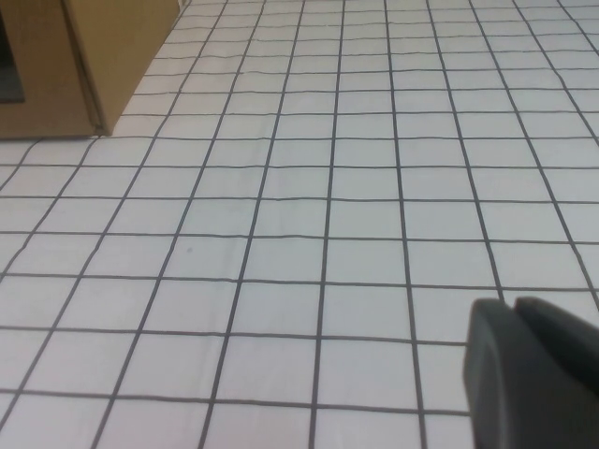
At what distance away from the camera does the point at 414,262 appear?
0.33 m

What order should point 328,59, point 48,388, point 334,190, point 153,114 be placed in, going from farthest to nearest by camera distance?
point 328,59, point 153,114, point 334,190, point 48,388

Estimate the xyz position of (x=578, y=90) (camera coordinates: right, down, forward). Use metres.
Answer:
(0.239, -0.118, 0.476)

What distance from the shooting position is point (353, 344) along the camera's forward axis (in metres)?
0.29

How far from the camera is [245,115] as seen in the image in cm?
47.9

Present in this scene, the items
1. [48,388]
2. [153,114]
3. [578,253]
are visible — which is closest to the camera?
[48,388]

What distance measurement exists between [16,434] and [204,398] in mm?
86

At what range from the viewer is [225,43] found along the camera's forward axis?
60.2cm

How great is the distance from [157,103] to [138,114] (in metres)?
0.02

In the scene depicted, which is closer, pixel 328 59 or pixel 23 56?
pixel 23 56

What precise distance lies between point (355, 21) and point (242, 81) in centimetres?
17.7

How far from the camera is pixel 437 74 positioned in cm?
51.5

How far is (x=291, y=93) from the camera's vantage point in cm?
50.6

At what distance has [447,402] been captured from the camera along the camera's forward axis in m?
0.26

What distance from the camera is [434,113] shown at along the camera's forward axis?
461 mm

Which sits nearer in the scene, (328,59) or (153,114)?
(153,114)

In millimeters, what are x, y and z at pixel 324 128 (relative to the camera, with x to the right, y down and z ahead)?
(26, -82, 454)

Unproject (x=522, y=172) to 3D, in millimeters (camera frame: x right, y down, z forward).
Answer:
(159, -40, 392)

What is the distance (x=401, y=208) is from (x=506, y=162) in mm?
93

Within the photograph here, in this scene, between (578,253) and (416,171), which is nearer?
(578,253)

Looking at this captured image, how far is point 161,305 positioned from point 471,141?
0.849 feet

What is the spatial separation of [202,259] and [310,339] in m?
0.09

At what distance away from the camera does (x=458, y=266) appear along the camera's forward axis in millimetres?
326
